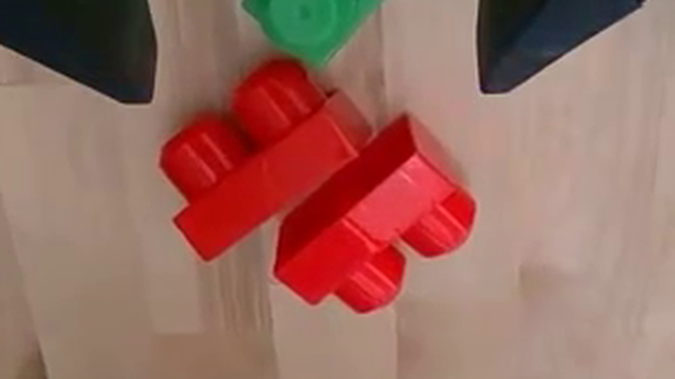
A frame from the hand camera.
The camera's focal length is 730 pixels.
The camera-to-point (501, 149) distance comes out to 25 cm.
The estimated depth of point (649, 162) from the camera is 24 cm.
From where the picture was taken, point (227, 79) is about 25 cm away.
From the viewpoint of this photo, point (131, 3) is 10 cm away.
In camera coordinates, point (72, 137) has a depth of 26 cm.
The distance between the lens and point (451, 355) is 28 cm.
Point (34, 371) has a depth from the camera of 30 cm.
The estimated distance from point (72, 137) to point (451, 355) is 16 cm.
